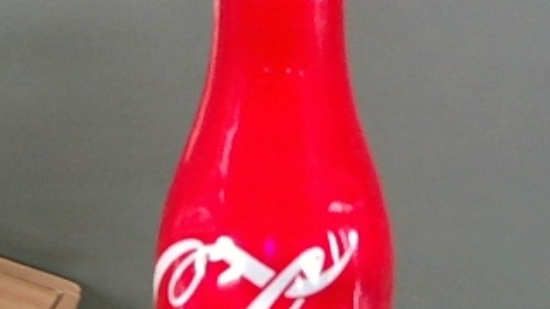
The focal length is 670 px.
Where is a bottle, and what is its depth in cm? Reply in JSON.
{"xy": [275, 233], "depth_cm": 12.0}
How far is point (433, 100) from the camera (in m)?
0.525
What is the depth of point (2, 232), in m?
0.572
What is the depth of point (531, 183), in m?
0.554
